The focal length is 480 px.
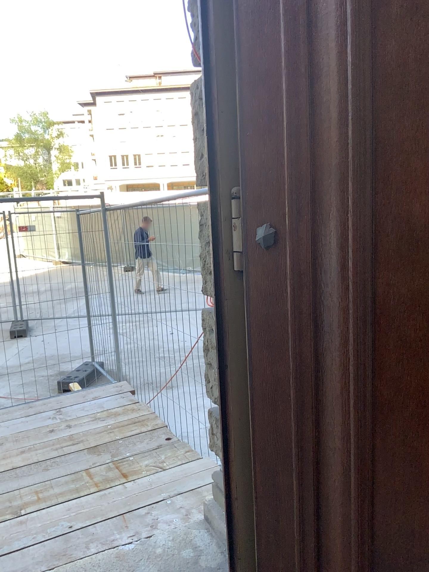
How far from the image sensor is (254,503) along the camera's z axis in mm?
1458

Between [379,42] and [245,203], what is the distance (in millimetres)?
471

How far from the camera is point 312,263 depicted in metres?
1.17

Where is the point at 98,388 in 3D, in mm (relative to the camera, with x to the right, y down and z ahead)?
(-1067, 1010, 4410)

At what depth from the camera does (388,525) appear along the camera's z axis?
113 cm

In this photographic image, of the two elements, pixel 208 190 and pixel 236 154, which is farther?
pixel 208 190

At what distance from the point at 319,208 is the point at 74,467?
102 inches

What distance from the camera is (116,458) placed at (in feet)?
10.2

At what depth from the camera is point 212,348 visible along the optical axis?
1.44 meters

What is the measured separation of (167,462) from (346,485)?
2045 millimetres

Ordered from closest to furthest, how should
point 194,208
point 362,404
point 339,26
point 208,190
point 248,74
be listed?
point 339,26 → point 362,404 → point 248,74 → point 208,190 → point 194,208

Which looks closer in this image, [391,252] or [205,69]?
[391,252]

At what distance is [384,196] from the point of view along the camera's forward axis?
3.37ft

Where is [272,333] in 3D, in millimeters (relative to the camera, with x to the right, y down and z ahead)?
(156, 141, 1260)

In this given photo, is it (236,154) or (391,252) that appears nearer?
(391,252)

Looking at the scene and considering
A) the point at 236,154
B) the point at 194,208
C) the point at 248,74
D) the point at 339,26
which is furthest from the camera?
the point at 194,208

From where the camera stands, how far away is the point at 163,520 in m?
2.43

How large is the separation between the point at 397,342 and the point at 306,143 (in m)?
0.50

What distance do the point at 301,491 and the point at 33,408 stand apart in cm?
324

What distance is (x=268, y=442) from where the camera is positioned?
4.37ft

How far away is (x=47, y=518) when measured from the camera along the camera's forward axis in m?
2.51

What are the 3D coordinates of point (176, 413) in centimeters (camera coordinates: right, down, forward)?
(-34, 123, 440)

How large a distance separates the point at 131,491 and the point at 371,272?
2.19 metres
